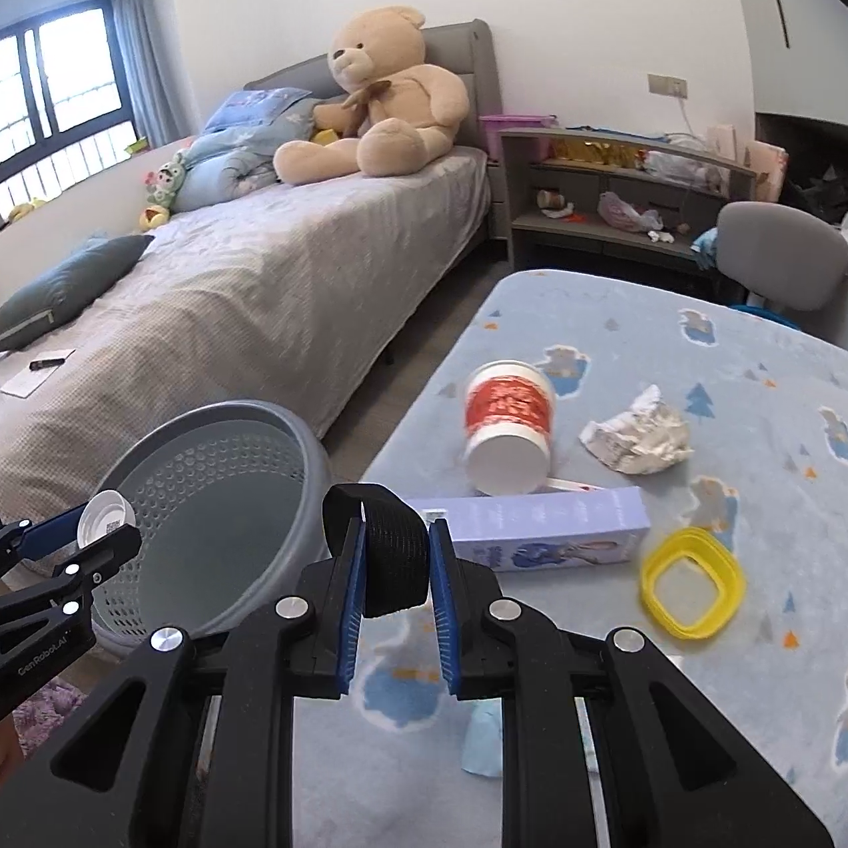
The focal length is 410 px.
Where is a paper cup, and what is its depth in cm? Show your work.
Pixel: (509, 401)
Opposite edges: (465, 427), (550, 428)
Size in pixels = √((550 − 465)² + (428 − 427)²) = 85 px
True size ≈ 5.5 cm
Depth = focal length × true size / size in pixels = 410 × 5.5 / 85 = 26.5 cm
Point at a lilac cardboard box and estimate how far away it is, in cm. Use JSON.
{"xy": [598, 527], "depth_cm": 21.0}
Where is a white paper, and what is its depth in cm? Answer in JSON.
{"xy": [647, 437], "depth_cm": 26.5}
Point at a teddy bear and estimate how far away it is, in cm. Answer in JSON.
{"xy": [414, 100], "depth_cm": 114.7}
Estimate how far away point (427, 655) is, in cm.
21.5
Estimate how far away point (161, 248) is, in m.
0.924
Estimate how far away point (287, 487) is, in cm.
42.2
